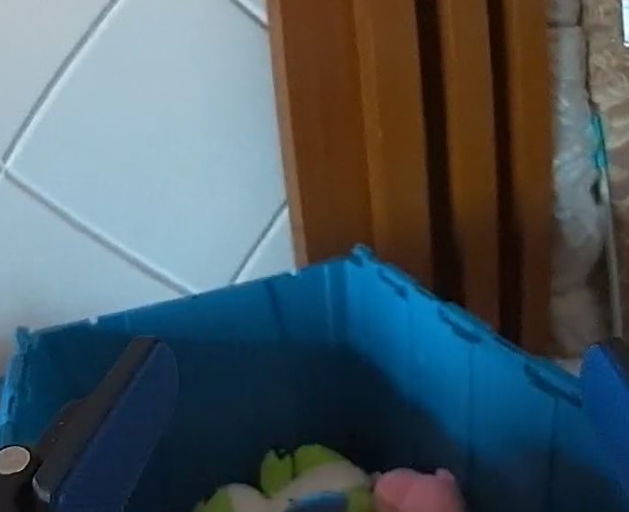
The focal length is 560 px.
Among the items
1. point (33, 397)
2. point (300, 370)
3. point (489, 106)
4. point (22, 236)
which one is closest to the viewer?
point (33, 397)

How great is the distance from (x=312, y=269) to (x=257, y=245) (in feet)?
1.030

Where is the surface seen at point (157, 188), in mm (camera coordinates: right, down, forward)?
(-246, -100, 848)

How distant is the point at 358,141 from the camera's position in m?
0.839

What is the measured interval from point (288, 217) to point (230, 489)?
19.44 inches

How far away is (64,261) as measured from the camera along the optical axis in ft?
2.687

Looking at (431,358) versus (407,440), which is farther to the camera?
(407,440)

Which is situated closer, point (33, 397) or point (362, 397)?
point (33, 397)

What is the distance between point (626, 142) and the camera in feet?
3.233

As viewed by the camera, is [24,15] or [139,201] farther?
[139,201]

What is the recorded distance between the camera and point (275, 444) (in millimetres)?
662

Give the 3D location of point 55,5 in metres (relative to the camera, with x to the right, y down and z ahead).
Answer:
(-0.391, -0.350, 0.703)

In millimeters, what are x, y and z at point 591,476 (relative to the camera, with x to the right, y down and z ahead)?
(184, 157, 333)

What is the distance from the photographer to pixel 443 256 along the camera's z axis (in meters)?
0.965

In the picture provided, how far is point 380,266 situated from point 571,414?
28.6 centimetres

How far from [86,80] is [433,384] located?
0.633m

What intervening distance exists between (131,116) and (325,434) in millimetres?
529

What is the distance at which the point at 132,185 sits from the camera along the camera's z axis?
832mm

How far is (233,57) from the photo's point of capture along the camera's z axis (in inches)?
32.84

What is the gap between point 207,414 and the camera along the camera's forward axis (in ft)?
2.054

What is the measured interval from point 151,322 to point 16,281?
0.359 metres

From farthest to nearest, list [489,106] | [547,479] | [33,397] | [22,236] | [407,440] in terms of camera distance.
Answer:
[489,106], [22,236], [407,440], [33,397], [547,479]

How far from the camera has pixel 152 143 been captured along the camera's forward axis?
826 millimetres
